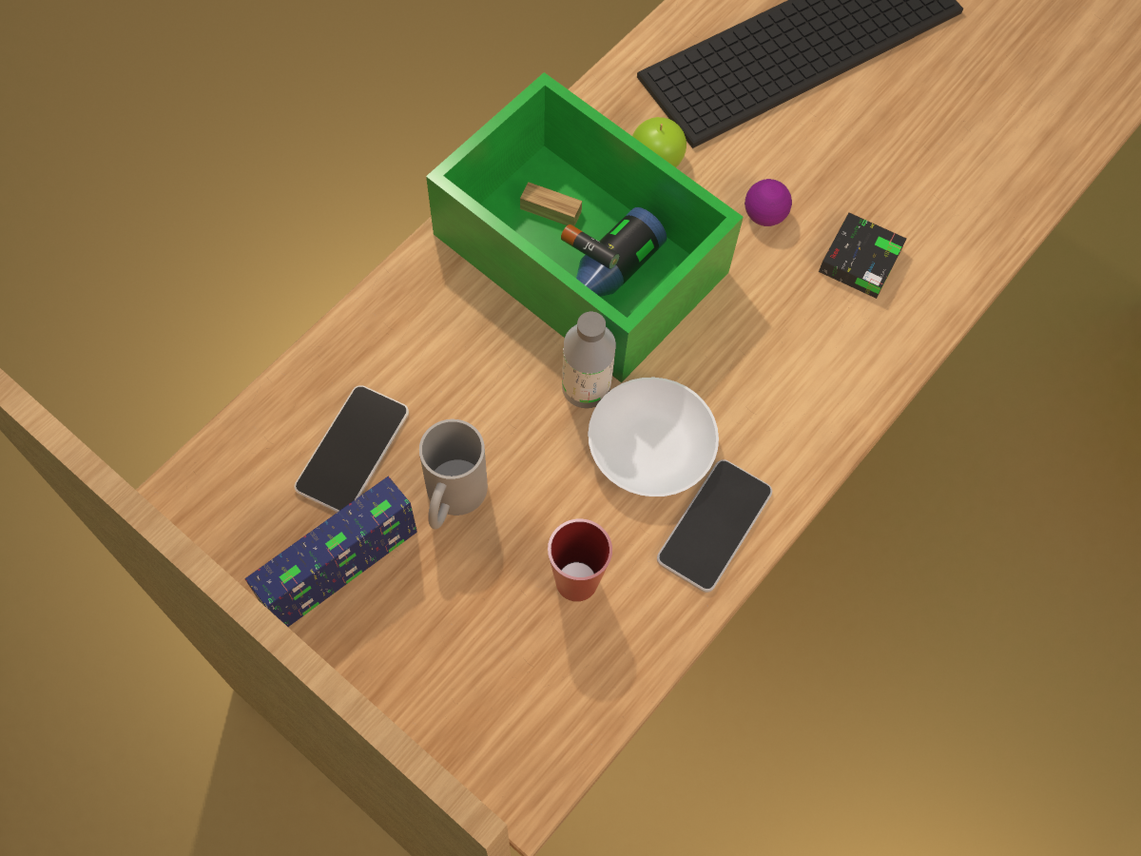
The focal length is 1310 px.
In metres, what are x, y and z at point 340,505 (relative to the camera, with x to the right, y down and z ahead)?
(-0.251, 0.085, 1.432)

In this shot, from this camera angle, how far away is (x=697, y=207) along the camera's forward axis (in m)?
1.50

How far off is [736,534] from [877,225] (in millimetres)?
433

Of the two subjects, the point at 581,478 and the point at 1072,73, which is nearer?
the point at 581,478

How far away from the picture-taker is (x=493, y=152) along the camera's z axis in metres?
1.54

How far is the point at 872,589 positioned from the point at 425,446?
1118 mm

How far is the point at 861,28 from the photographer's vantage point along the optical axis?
172.1 cm

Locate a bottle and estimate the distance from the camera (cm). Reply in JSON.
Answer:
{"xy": [588, 360], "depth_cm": 139.8}

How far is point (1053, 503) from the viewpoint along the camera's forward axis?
231.0 cm

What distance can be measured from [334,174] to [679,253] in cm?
117.4

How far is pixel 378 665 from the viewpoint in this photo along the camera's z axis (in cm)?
136.8

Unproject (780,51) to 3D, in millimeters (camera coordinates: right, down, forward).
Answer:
(272, -488, 1698)

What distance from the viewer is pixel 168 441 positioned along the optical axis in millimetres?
2313

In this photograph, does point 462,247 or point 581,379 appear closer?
point 581,379

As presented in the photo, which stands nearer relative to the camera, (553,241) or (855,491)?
(553,241)

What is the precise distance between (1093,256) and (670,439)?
55.91 inches

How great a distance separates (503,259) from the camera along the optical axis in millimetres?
1494

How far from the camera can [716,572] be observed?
141.2 cm
